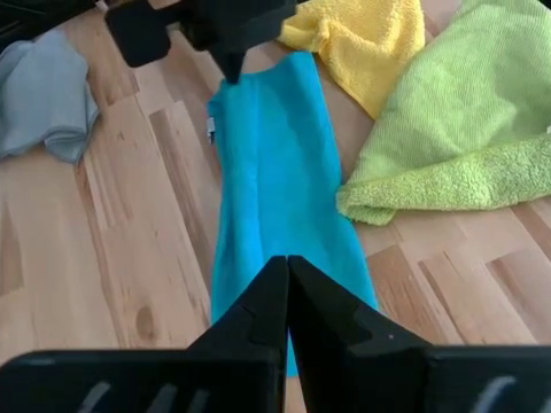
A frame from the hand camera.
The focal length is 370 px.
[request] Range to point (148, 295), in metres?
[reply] 0.343
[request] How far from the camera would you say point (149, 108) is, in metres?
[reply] 0.422
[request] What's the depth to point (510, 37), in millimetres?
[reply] 343
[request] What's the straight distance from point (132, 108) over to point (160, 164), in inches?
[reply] 3.5
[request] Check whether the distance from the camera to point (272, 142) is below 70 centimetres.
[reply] yes
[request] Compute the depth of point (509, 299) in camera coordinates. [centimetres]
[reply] 29.7
